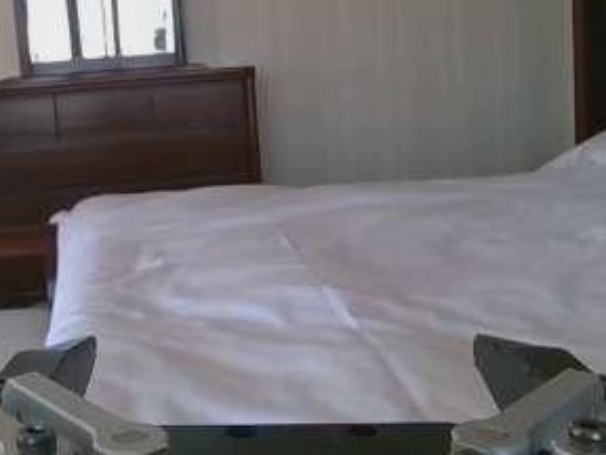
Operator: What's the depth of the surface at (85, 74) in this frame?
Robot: 127.8 inches or so.
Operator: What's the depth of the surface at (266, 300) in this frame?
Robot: 35.6 inches or so.
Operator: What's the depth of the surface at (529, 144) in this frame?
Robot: 154.2 inches or so.
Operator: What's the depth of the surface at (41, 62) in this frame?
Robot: 132.4 inches or so.
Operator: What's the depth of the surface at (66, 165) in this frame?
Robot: 119.4 inches or so.
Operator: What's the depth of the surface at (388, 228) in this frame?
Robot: 47.8 inches or so.
